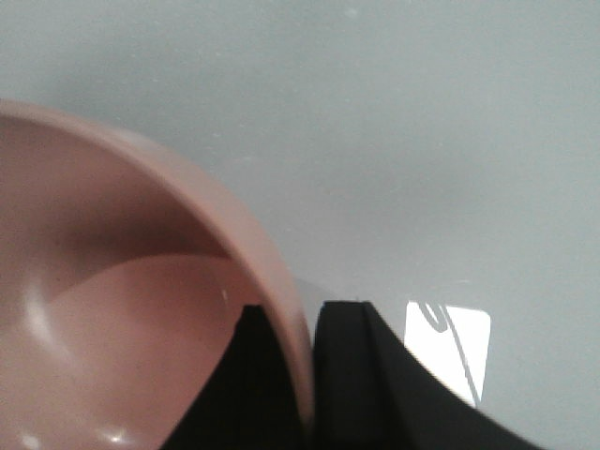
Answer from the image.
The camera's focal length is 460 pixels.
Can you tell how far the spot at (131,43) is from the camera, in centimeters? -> 21.8 centimeters
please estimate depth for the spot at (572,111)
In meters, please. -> 0.196 meters
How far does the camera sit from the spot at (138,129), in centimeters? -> 21.7 centimeters
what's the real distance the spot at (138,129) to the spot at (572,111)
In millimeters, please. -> 192 millimeters
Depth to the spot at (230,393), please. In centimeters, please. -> 8.2 centimeters
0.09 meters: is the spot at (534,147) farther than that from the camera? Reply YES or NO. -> YES
